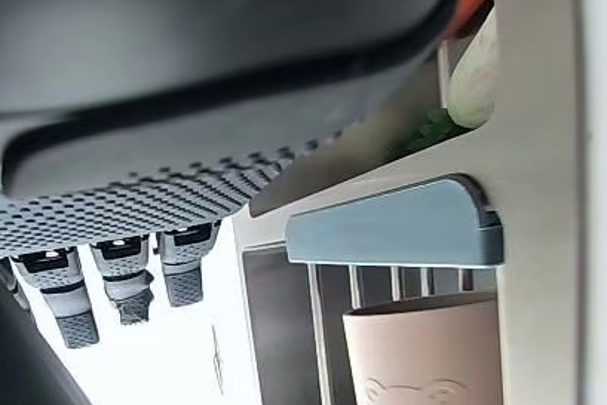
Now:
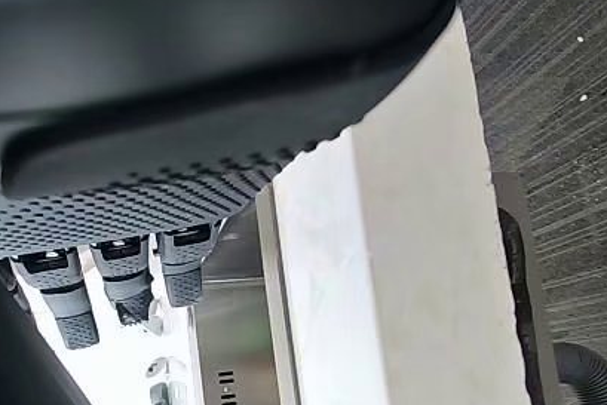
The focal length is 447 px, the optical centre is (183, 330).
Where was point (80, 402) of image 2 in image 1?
on the gripper
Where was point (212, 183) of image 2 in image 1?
on the gripper
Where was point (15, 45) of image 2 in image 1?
on the gripper
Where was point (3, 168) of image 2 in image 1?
on the gripper
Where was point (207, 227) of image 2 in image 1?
on the gripper
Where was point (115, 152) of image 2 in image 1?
on the gripper
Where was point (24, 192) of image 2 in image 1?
on the gripper
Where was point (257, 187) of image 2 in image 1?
on the gripper
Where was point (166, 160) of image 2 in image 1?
on the gripper
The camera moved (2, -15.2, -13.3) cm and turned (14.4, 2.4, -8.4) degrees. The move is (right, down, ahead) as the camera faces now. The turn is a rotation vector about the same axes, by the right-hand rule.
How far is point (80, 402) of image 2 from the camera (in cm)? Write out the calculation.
Same point in image 1: it moves with the camera, so can't triangulate
Depth ≈ 7.2 cm
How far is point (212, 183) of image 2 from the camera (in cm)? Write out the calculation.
Same point in image 1: it moves with the camera, so can't triangulate
Depth ≈ 7.8 cm
